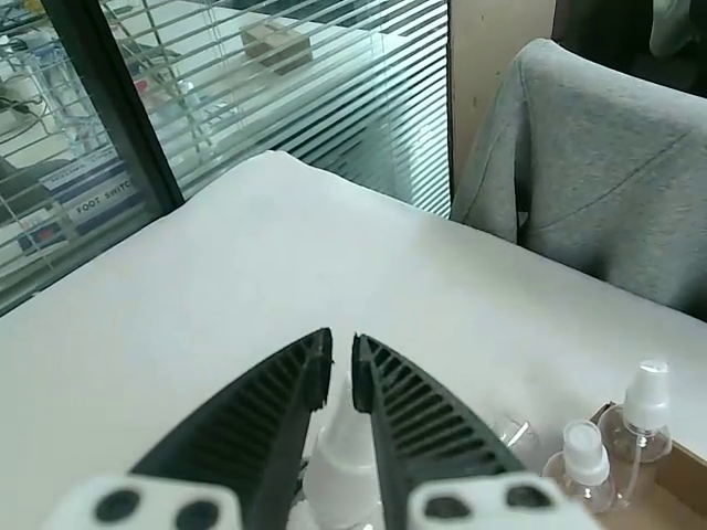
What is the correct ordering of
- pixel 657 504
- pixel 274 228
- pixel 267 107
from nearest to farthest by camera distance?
pixel 657 504
pixel 274 228
pixel 267 107

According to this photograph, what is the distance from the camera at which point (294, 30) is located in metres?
0.83

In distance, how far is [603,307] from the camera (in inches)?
18.88

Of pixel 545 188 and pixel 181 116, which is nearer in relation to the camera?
pixel 545 188

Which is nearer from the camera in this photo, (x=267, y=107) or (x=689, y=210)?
(x=689, y=210)

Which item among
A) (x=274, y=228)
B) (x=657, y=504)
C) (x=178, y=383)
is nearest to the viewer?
(x=657, y=504)

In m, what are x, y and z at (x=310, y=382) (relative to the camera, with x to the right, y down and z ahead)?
(-0.013, 0.028, 0.118)

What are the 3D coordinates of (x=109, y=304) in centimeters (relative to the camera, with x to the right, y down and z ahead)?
(-29.3, 4.5, 57.7)

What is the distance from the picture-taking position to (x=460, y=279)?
530 millimetres

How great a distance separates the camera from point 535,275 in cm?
52.1

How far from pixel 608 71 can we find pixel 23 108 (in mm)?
620

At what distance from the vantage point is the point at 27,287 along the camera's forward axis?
0.65 m

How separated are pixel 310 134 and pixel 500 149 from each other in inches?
20.54

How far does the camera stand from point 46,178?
0.63 meters

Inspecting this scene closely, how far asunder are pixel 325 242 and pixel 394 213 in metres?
0.10

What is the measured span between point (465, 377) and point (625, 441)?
15.3 cm

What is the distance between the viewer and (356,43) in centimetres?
93.7

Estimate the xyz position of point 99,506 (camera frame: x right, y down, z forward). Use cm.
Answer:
(-3.7, 3.4, 7.1)

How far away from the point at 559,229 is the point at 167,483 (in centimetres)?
50.4

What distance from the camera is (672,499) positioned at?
351mm

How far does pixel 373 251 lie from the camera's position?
1.907 ft

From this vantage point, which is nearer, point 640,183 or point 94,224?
point 640,183

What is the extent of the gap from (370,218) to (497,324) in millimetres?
221
